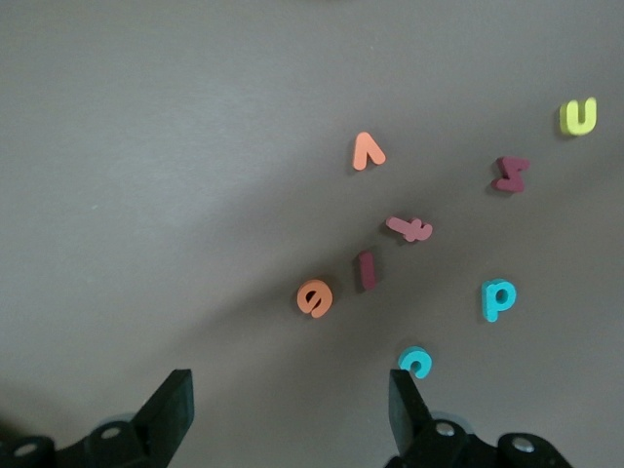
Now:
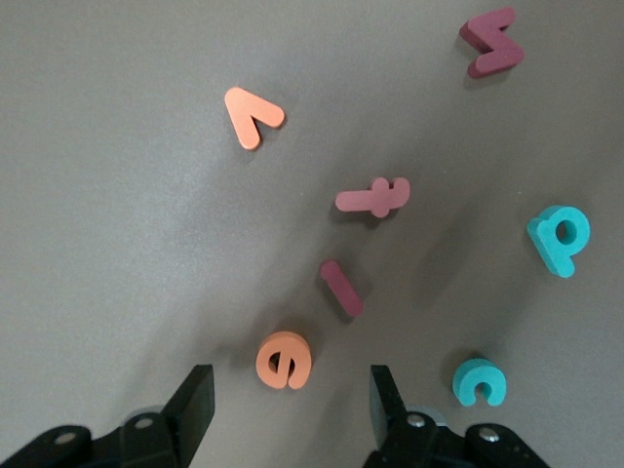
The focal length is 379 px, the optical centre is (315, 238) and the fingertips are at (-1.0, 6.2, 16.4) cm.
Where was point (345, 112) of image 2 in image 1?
[416, 173]
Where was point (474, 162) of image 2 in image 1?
[471, 234]
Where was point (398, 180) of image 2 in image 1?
[427, 225]
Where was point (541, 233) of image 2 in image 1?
[488, 291]
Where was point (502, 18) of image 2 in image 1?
[522, 164]
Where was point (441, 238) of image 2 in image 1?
[434, 268]
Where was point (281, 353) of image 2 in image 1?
[316, 292]
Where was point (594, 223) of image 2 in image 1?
[518, 298]
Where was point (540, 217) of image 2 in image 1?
[492, 282]
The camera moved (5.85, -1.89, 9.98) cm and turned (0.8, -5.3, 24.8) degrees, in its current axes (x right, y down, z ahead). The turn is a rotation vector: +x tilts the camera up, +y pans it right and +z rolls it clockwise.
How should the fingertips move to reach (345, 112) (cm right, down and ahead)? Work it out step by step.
In image 1: (416, 173)
Lens distortion: small
Without the rotation = (416, 173) rotated by (-0.8, 5.3, -24.8) degrees = (416, 132)
Parallax in x = 416 - 345 = 71 px
Pixels from centre = 416 - 315 = 101 px
Depth = (focal length · move right - pixels from centre · move ahead) / parallax = (379 · 5.85 - 101 · 9.98) / 71 = (2217.15 - 1007.98) / 71 = 1209.17 / 71 = 17.0 cm
Right of the camera = (x - centre x) · depth / focal length = (345 - 315) · 17.0 / 379 = 1.3 cm
Down from the camera = (y - centre y) · depth / focal length = (112 - 238) · 17.0 / 379 = -5.7 cm
From the fingertips = (right, down, depth) - fingertips = (1.3, -5.7, 17.0) - (-1.0, 6.2, 16.4) = (2.3, -11.9, 0.6) cm
Between the fingers? no
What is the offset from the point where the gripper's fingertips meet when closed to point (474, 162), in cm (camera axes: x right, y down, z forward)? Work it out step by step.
In image 1: (471, 234)
Lens distortion: small
Without the rotation = (471, 234) rotated by (-0.8, 5.3, -24.8) degrees = (497, 164)
Parallax in x = 497 - 474 = 23 px
Pixels from centre = 497 - 315 = 182 px
Depth = (focal length · move right - pixels from centre · move ahead) / parallax = (379 · 5.85 - 182 · 9.98) / 23 = (2217.15 - 1816.36) / 23 = 400.79 / 23 = 17.4 cm
Right of the camera = (x - centre x) · depth / focal length = (474 - 315) · 17.4 / 379 = 7.3 cm
Down from the camera = (y - centre y) · depth / focal length = (162 - 238) · 17.4 / 379 = -3.5 cm
From the fingertips = (right, down, depth) - fingertips = (7.3, -3.5, 17.4) - (-1.0, 6.2, 16.4) = (8.3, -9.7, 1.0) cm
Between the fingers? no
